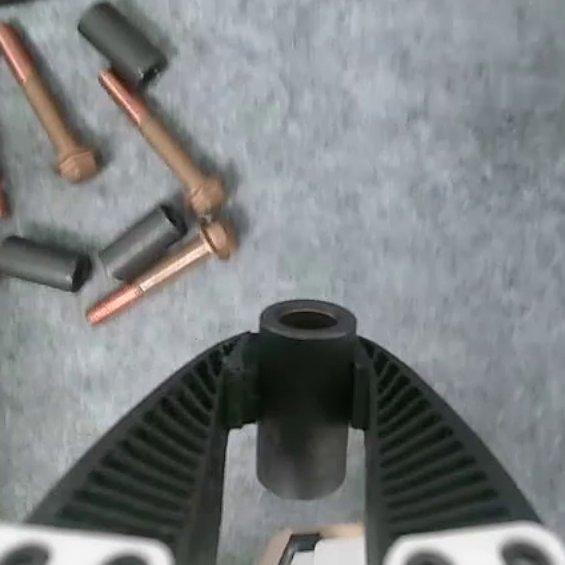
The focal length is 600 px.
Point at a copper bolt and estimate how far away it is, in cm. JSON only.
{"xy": [77, 161], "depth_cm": 24.7}
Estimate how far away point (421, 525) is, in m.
0.082
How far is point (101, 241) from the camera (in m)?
0.266
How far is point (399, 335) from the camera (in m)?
0.265
